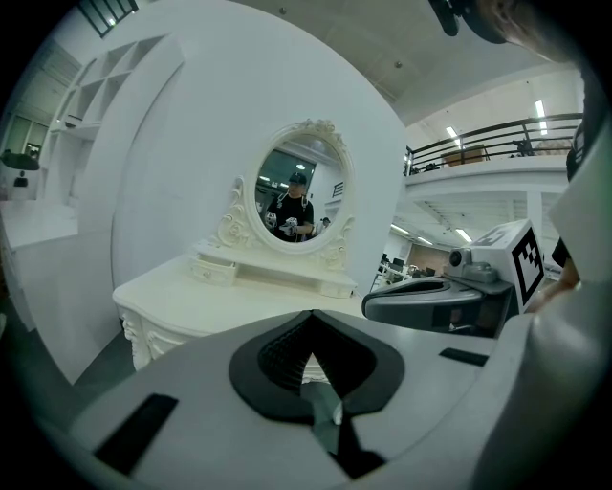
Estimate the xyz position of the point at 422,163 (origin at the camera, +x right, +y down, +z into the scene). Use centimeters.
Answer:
(278.6, -193.6, 271.0)

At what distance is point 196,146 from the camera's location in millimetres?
515

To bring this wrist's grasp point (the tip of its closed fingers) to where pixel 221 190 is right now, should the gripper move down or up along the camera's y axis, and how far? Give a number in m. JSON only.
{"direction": "up", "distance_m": 0.289}

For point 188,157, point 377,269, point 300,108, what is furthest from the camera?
point 377,269

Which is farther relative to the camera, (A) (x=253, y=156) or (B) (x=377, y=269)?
(B) (x=377, y=269)

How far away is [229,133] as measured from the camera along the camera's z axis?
542 mm

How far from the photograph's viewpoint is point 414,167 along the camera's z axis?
2.927 m

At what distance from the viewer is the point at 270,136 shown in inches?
22.76

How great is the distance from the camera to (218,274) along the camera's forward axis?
45.1cm

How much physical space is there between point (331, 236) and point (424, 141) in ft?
16.025

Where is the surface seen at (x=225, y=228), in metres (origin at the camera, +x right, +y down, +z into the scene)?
(-0.372, -0.065, 0.601)

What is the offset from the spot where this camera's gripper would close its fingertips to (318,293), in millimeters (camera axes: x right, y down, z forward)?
(46, 191, 561)

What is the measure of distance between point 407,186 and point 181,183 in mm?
3867

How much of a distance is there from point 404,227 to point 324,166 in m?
4.910

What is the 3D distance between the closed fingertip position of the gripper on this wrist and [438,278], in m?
0.146

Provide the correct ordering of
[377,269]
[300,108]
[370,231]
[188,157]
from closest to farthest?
1. [188,157]
2. [300,108]
3. [370,231]
4. [377,269]

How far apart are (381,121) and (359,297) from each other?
1147 mm

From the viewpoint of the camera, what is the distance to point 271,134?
1.902 ft

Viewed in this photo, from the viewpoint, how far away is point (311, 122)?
0.595 meters

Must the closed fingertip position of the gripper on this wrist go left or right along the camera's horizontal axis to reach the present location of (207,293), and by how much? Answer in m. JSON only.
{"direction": "left", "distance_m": 0.325}

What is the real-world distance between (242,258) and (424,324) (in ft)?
1.950

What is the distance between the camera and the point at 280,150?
24.87 inches

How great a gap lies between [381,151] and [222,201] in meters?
0.962

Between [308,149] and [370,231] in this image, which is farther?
[370,231]

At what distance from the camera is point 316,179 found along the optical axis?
711 mm

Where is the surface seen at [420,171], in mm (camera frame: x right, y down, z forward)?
(2750, -1733, 2797)

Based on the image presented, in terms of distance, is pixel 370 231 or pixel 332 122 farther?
pixel 370 231
